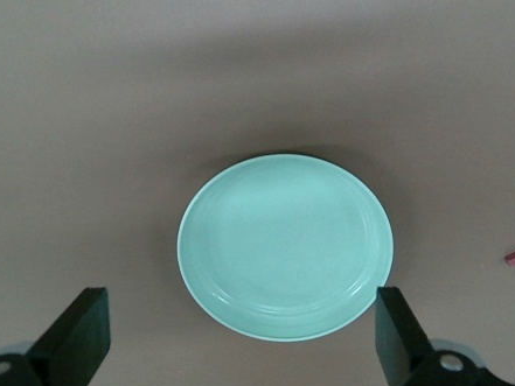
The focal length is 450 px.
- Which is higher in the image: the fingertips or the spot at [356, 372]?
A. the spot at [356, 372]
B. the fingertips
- B
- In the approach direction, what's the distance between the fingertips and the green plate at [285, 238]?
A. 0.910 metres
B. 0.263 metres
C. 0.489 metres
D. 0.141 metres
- B
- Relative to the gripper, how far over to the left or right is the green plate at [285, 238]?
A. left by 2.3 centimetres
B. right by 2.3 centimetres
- B
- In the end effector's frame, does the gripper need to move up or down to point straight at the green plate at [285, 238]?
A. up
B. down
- B
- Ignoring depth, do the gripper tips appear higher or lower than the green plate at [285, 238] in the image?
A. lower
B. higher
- A
